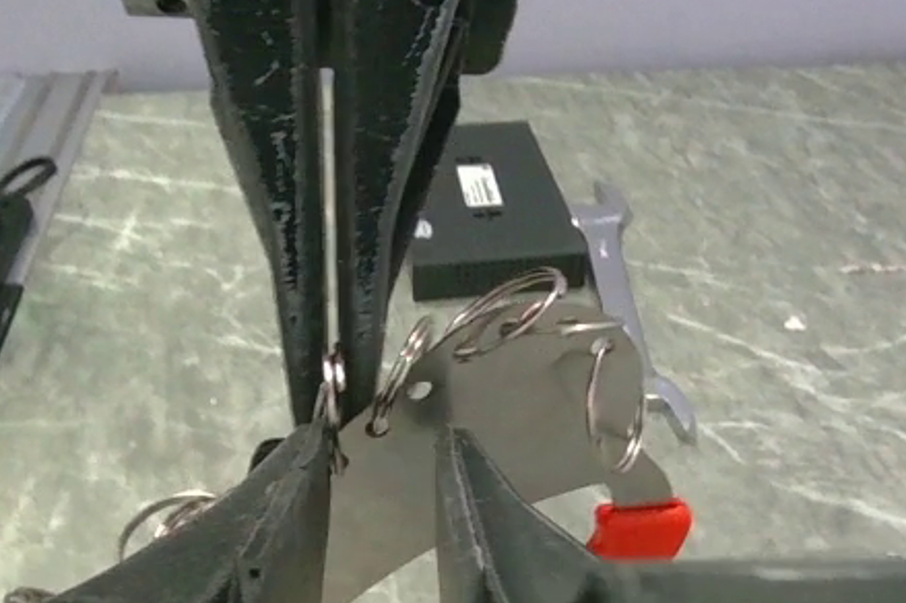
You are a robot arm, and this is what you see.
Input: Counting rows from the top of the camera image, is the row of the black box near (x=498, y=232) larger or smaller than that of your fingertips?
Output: Smaller
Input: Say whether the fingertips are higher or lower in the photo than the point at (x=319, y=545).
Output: Higher
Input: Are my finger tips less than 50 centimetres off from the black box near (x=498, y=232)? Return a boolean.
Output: True
